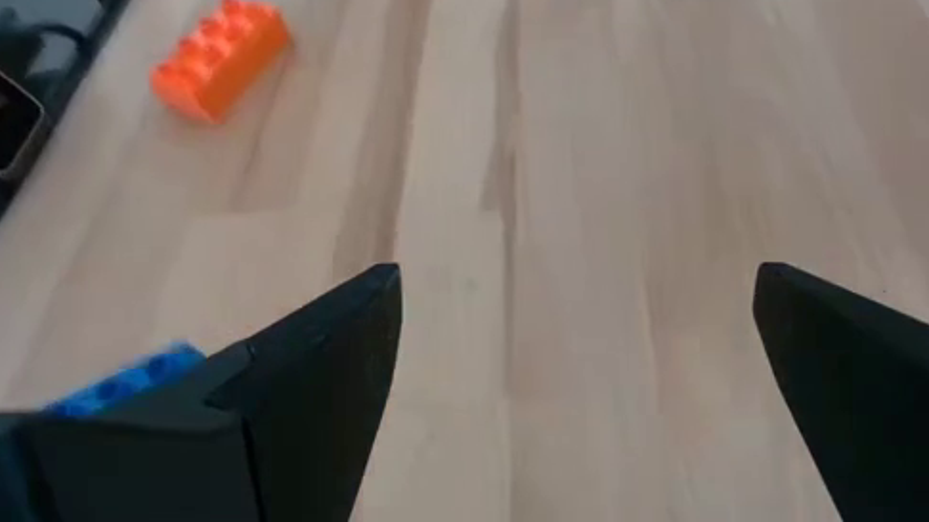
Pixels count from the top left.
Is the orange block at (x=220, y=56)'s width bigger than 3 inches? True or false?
false
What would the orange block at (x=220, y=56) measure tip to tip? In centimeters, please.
6.6 centimeters
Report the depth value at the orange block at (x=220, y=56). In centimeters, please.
28.6 centimeters
